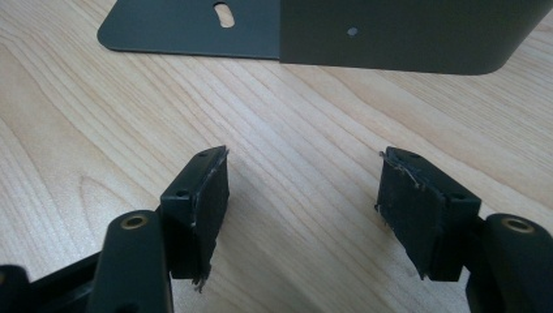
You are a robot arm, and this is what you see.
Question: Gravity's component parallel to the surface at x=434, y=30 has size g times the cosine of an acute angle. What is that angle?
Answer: 1 degree

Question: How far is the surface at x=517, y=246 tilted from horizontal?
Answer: 30 degrees

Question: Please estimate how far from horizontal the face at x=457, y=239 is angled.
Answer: 44 degrees

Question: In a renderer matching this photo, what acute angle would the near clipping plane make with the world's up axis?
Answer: 60 degrees

